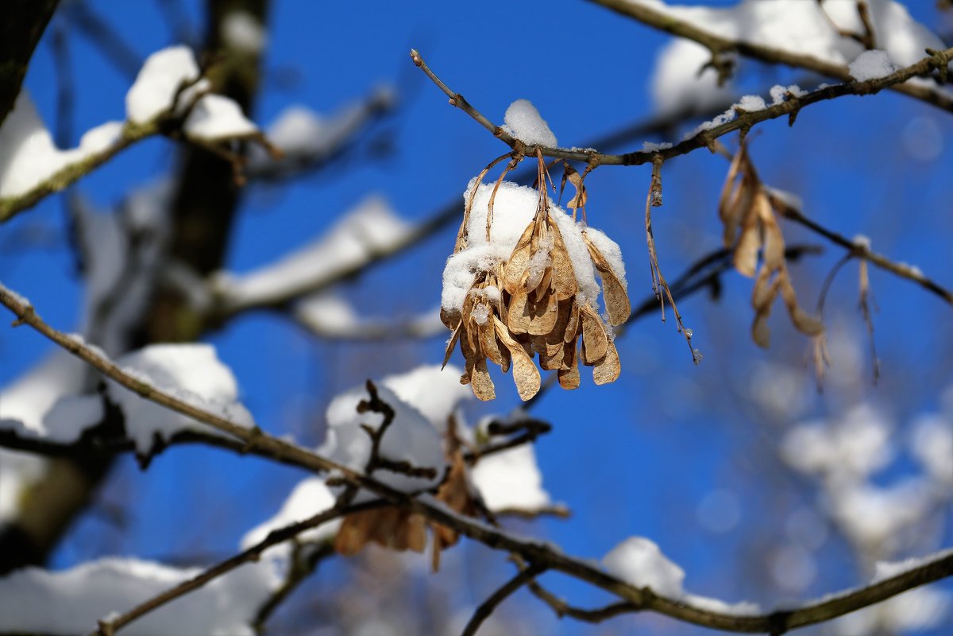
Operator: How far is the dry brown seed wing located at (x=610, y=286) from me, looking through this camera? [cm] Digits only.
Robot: 51.7
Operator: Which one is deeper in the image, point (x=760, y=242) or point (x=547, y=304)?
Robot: point (x=760, y=242)
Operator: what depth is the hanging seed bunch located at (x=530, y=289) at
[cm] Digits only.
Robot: 49.9
